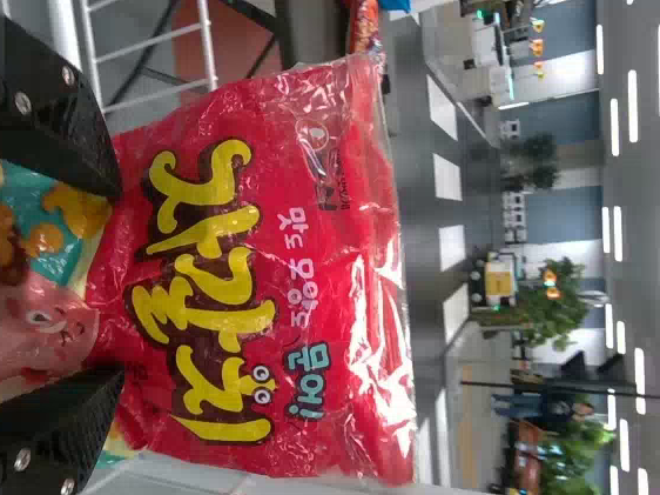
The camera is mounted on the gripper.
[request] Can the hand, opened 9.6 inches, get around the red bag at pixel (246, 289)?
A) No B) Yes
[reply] B
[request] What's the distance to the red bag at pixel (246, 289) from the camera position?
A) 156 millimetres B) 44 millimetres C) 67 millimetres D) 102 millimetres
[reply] A
